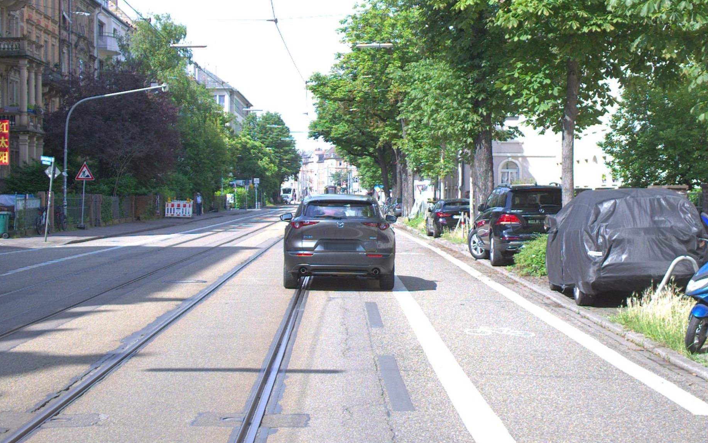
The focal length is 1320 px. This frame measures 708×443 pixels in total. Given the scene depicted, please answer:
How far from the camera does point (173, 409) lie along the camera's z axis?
30.9 feet

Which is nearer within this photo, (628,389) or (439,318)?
(628,389)

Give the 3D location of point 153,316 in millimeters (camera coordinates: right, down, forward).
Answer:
(-2488, 1168, 16388)

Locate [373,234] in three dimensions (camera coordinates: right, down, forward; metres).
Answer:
(0.30, 0.19, 20.19)

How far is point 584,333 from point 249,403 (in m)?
6.64

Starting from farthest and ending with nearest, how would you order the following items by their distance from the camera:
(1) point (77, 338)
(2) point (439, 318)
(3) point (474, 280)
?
(3) point (474, 280) → (2) point (439, 318) → (1) point (77, 338)

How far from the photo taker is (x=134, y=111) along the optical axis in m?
72.2

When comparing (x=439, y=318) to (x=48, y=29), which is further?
(x=48, y=29)

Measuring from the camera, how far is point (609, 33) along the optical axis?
26728mm

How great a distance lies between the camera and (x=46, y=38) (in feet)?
253

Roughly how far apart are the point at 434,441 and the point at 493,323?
7968 millimetres

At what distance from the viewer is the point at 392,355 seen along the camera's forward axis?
1271 cm

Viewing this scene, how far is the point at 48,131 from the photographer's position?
68.0 m

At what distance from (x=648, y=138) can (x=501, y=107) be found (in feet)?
33.2

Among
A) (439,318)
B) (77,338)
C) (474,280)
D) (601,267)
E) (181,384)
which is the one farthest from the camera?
(474,280)

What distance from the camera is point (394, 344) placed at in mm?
13647

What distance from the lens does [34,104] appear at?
66.3 metres

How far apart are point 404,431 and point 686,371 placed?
15.6 ft

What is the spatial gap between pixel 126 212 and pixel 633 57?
1851 inches

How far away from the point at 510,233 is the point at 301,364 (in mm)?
16267

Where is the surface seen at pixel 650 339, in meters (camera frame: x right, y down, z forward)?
(3.29, 1.29, 14.67)

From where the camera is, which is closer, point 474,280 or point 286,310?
point 286,310

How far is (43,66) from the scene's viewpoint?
68081 mm
